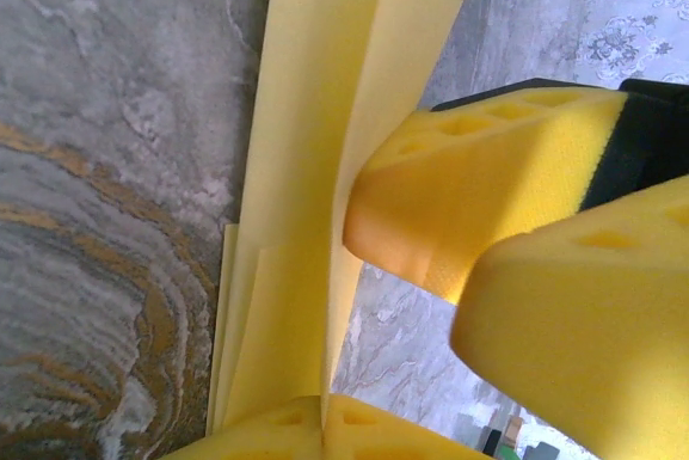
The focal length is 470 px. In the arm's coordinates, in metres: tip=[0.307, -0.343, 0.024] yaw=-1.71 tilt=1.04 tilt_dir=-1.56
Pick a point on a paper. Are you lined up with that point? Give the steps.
Paper: at (296, 198)
Spot straight below the gripper: (285, 408)
Error right in the image ≈ -0.003 m
Error up in the image ≈ 0.045 m
Image right, in the arm's axes = (cos(yaw), sin(yaw)) = (cos(-1.71), sin(-1.71)) = (-0.139, -0.990)
Image up, in the arm's axes = (-sin(yaw), cos(yaw)) = (0.990, -0.139)
Move = error right * image right + error up * image up = -0.003 * (-0.139, -0.990) + 0.045 * (0.990, -0.139) = (0.045, -0.003) m
Target = tip + move = (0.307, -0.343) + (0.045, -0.003) = (0.352, -0.346) m
Distance to move = sqrt(0.045^2 + (-0.003)^2) = 0.045 m
Lined up (within 0.02 m)? 0.045 >= 0.02, so no
